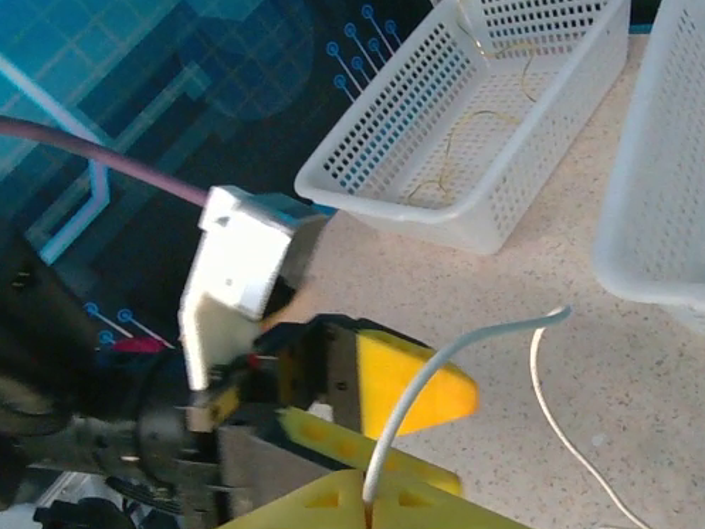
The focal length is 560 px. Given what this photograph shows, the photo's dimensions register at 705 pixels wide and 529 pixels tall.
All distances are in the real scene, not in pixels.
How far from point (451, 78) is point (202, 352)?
0.60m

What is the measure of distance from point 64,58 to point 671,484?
0.68 meters

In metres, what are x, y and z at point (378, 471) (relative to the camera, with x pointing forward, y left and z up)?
(0.085, -0.004, -0.032)

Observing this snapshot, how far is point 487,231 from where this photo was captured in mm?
495

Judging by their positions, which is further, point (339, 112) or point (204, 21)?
point (339, 112)

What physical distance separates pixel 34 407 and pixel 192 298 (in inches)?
2.89

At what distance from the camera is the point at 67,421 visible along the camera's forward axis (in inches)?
8.68

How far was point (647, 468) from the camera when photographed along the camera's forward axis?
342 mm

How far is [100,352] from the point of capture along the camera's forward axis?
0.23 metres

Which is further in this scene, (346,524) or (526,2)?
(526,2)

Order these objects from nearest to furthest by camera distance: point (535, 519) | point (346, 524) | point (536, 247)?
point (346, 524), point (535, 519), point (536, 247)

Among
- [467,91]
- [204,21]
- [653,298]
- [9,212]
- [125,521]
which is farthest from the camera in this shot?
[467,91]

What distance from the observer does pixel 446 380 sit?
24.9cm

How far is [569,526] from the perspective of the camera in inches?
13.64

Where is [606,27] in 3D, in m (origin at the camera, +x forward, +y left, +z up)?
(0.492, -0.223, 0.208)

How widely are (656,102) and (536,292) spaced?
17.2cm

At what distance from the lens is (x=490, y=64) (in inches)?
28.53

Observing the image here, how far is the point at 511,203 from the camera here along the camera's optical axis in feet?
1.65

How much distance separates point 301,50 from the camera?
2.436 feet

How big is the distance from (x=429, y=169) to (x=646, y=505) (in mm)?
440

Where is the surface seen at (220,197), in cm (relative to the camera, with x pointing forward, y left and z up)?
(20.4, 4.8, 2.4)

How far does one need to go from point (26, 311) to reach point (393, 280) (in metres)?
0.43

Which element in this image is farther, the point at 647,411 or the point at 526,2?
the point at 526,2
